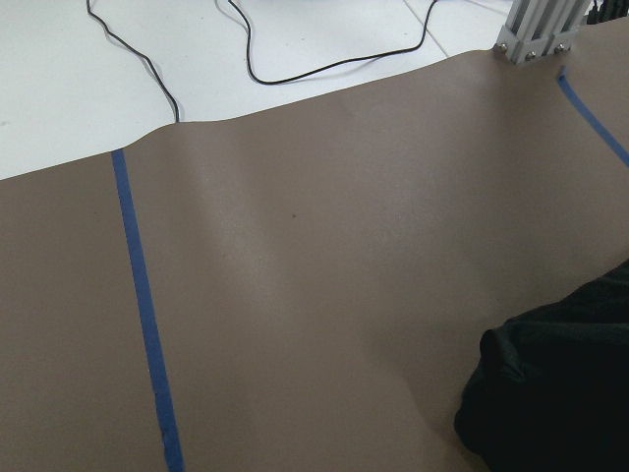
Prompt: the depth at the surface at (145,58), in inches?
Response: Approximately 24.0 in.

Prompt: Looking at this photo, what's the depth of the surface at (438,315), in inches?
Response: 12.3 in or so.

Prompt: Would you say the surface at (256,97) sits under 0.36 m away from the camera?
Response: No.

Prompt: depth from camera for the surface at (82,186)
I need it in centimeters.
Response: 37.2 cm, roughly.

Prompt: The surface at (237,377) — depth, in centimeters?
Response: 29.4 cm from the camera.

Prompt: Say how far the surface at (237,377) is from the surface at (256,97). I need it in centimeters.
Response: ~38.4 cm

